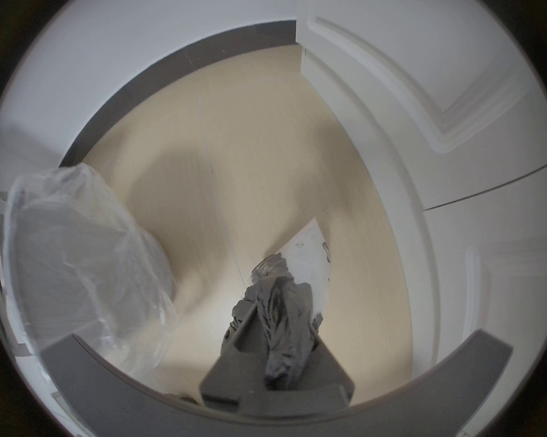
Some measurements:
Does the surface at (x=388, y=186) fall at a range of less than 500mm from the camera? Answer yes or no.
Yes
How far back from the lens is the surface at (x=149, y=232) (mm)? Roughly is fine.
Roughly 235mm
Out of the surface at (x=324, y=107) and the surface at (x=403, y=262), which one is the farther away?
The surface at (x=324, y=107)
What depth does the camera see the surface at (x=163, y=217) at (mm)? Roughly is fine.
Roughly 238mm
